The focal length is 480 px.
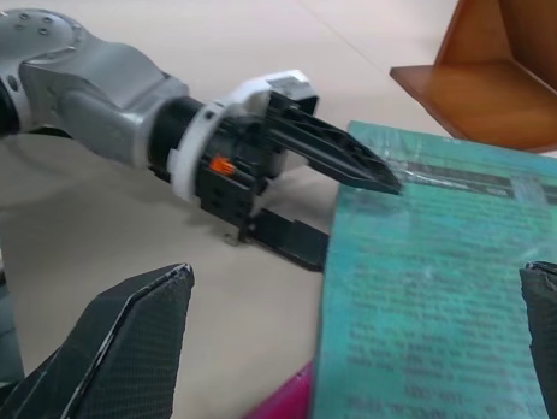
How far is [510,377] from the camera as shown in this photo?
0.20 metres

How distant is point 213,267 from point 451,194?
153 millimetres

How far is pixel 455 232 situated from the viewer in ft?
0.87

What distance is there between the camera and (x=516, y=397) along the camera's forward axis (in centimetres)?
18.9

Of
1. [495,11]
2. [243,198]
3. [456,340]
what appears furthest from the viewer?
[495,11]

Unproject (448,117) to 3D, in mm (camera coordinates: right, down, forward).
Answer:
(158, -85, 434)

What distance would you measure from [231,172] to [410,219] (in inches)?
4.16

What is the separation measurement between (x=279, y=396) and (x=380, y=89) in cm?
34.6

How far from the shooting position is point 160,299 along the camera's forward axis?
0.09m

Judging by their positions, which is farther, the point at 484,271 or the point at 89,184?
the point at 89,184

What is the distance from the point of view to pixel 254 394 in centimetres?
22.9

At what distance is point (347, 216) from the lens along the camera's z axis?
0.27 meters

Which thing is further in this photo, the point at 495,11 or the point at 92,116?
the point at 495,11

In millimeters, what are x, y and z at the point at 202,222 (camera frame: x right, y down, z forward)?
(-48, 8, 305)

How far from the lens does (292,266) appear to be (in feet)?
0.94

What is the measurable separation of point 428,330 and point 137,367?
6.74 inches

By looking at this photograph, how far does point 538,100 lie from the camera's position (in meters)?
0.48

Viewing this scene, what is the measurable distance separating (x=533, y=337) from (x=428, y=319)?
133 mm

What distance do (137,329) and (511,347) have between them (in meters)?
0.19

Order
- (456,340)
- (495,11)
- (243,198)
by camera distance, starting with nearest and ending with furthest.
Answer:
(456,340) → (243,198) → (495,11)

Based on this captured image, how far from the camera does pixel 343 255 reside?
0.808ft

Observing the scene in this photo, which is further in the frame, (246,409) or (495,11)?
(495,11)

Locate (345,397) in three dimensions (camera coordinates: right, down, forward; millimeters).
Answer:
(27, 77, 188)
